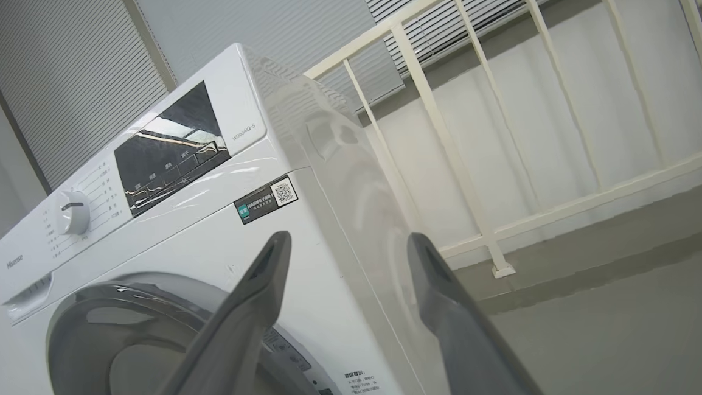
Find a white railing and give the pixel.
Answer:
[438,125]

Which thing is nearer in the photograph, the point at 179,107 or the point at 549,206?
the point at 179,107

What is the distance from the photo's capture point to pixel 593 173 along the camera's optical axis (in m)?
0.990

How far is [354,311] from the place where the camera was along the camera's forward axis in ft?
0.885

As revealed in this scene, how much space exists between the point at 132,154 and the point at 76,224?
11.5 centimetres

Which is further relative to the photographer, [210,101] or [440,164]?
[440,164]

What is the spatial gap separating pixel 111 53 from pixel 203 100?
1.250 meters

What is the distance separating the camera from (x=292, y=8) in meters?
0.939

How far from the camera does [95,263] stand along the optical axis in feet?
1.119

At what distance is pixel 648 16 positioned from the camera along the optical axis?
0.829 m

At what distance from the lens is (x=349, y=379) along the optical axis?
281mm

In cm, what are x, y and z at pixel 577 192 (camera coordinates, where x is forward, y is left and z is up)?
(101.4, -74.7, 1.8)

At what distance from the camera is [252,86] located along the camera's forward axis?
0.868ft

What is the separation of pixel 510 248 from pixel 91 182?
3.962 ft

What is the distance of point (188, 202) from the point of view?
294 millimetres

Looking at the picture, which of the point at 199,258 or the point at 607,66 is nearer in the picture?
the point at 199,258

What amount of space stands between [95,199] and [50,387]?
309 mm

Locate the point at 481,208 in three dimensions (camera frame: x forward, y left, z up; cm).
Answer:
(104.5, -44.1, -3.6)

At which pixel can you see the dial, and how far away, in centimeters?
(72, 212), 32.6 centimeters
